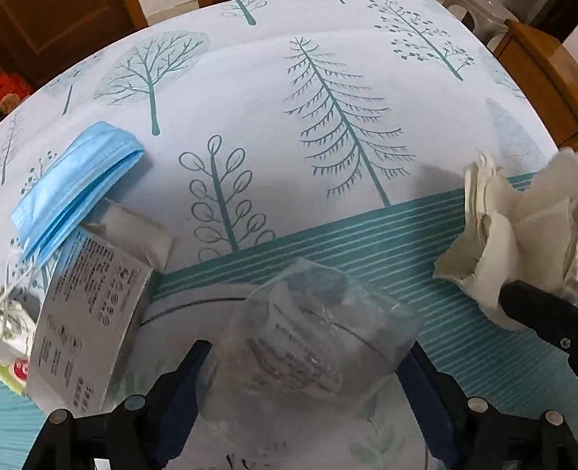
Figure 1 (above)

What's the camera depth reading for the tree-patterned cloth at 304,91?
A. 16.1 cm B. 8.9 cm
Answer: A
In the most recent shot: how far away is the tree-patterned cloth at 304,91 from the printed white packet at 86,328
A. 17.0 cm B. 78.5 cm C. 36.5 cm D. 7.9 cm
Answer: A
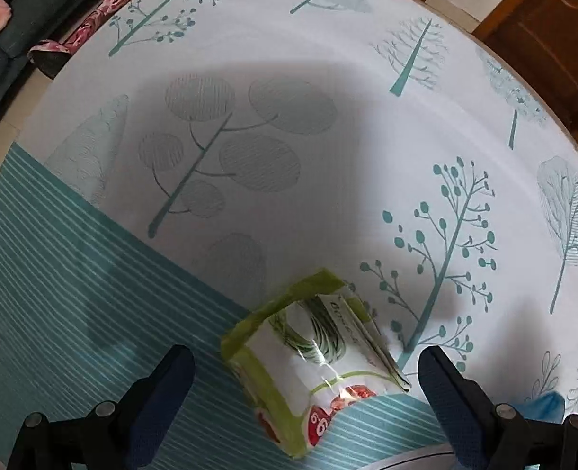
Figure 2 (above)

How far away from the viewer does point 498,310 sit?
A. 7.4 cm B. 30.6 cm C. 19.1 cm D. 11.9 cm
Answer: D
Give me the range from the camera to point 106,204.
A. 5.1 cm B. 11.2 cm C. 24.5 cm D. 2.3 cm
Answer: B
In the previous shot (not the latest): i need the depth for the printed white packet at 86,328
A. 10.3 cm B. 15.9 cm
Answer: A
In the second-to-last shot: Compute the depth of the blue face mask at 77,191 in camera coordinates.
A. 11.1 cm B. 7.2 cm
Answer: A
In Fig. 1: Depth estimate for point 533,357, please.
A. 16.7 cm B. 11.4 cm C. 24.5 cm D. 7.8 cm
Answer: B
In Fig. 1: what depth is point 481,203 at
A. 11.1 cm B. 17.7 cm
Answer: A
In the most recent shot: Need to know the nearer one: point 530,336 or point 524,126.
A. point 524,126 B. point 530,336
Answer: B
